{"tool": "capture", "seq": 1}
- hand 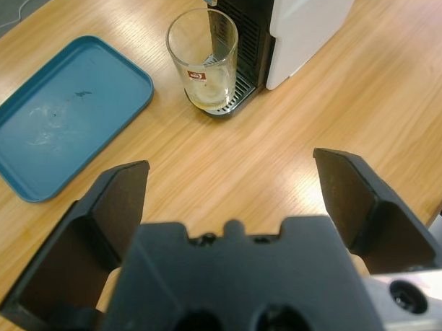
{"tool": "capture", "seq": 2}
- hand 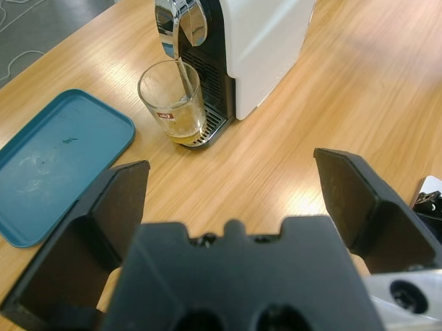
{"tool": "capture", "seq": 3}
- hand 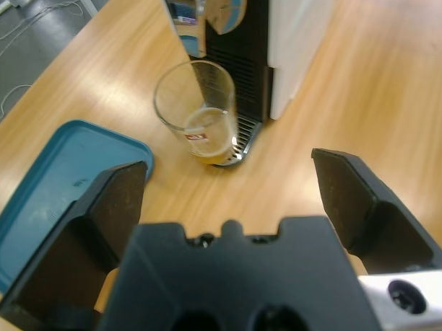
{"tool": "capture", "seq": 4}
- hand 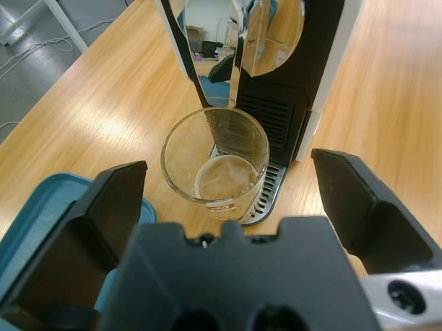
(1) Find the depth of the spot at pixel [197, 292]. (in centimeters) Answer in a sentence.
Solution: The depth is 4.2 centimetres.
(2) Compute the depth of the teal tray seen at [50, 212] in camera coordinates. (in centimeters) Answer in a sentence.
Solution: I'd estimate 25.9 centimetres.
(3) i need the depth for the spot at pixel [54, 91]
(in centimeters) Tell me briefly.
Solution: Close to 36.3 centimetres.
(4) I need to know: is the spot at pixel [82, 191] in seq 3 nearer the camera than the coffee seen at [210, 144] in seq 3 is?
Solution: no
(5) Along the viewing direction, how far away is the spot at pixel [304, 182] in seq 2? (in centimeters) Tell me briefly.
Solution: Depth: 31.1 centimetres.
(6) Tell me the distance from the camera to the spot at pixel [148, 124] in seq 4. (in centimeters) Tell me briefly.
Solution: Around 30.2 centimetres.
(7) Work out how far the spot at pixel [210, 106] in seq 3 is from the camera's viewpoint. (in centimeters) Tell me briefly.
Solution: About 25.5 centimetres from the camera.
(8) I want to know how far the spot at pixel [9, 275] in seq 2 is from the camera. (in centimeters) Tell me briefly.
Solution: Approximately 27.9 centimetres.
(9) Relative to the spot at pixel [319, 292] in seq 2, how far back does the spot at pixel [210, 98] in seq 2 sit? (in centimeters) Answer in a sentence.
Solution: That's about 28.0 centimetres.
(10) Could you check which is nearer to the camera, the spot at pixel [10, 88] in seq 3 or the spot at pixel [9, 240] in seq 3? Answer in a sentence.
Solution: The spot at pixel [9, 240] in seq 3 sits closer.
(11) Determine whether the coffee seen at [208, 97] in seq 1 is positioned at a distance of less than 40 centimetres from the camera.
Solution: yes
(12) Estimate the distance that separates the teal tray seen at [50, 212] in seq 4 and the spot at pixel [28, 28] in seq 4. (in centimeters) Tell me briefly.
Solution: Roughly 270.4 centimetres in a straight line.
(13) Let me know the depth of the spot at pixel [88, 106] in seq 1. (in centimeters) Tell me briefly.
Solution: Looks like 32.7 centimetres.
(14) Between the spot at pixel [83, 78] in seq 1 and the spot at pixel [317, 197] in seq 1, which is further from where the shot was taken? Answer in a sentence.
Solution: The spot at pixel [83, 78] in seq 1 is farther.
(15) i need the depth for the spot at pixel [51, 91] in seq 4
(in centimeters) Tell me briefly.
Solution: Maybe 36.4 centimetres.
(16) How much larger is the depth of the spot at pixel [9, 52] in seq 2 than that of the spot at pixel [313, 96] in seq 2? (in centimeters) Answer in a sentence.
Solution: That's about 123.2 centimetres.
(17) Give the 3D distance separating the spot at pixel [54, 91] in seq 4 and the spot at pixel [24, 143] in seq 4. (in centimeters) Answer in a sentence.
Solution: The distance is about 10.1 centimetres.
